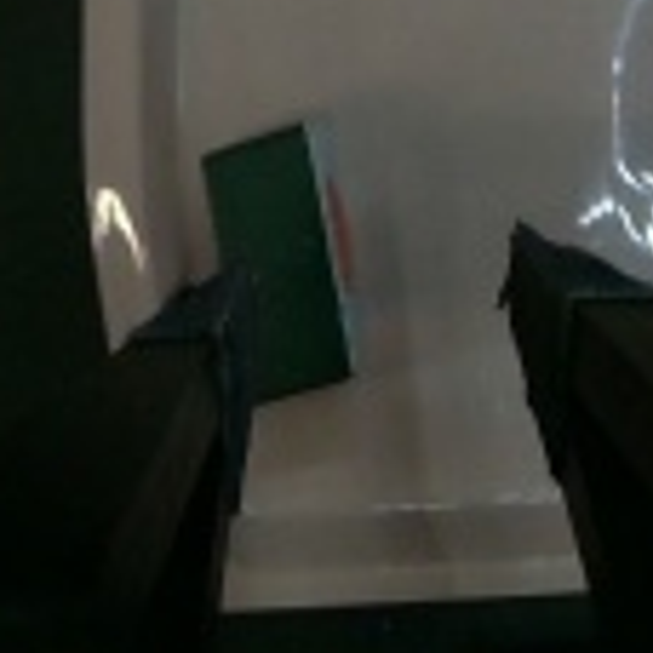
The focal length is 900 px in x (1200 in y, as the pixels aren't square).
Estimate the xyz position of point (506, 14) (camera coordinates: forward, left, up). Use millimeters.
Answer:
(211, -43, 56)

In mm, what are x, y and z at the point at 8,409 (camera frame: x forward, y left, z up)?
(243, 84, -16)

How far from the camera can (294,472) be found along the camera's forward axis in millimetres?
234

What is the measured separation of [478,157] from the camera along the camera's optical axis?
0.216 meters

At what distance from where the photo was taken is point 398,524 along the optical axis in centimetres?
23.1

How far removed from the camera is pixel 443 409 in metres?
0.226

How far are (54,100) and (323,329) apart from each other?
9.1 cm

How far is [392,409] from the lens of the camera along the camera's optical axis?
0.228 metres

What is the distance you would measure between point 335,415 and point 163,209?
58 millimetres

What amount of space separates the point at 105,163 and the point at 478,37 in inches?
3.72

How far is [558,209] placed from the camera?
216 mm

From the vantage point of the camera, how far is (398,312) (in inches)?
8.82

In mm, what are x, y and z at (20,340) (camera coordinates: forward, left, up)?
(240, 81, -2)

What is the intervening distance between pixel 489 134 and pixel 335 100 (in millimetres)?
38

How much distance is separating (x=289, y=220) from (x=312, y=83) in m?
0.038

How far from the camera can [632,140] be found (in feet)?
0.696

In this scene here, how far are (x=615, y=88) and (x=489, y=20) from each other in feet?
0.107

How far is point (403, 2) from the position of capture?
0.213 meters
